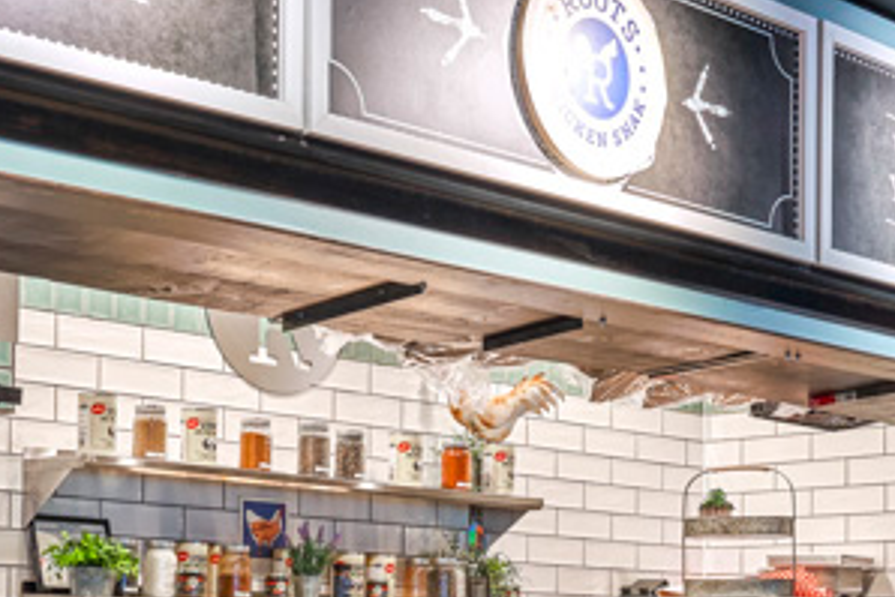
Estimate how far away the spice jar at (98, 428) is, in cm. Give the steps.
Edge pixels: (99, 392), (97, 456)
Physical size ≈ 23.1 cm
Size in pixels = √((99 - 97)² + (456 - 392)²) = 64 px
Focal length ≈ 1840 px
Depth = focal length × physical size / size in pixels = 1840 × 23.1 / 64 = 664.1 cm
